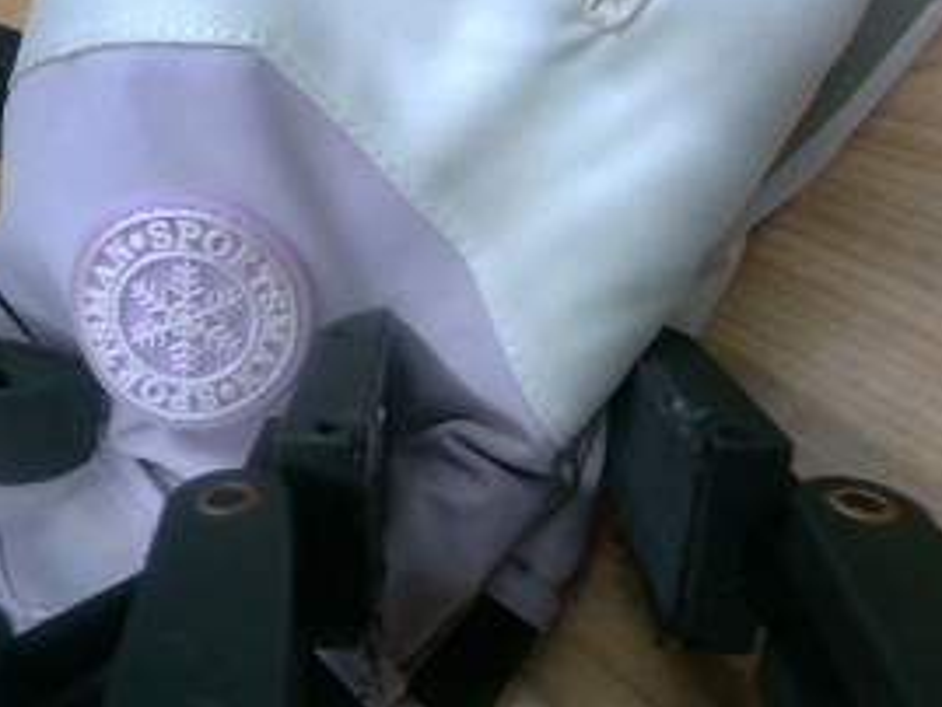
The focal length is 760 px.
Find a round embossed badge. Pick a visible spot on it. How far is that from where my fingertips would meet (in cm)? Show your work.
Where the fingertips would meet: pixel (482, 390), depth ≈ 11.2 cm
Round embossed badge: pixel (190, 285), depth ≈ 8.8 cm
Forward = object depth - fingertip depth = 8.8 - 11.2 = -2.4 cm
Right of the fingertips ≈ -3.6 cm
Down from the fingertips ≈ -1.4 cm
Total distance = √(forward² + right² + down²) = √((-2.4)² + (-3.6)² + (-1.4)²) = 4.5 cm
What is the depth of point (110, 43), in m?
0.090
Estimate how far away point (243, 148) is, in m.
0.088
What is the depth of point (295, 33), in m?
0.081
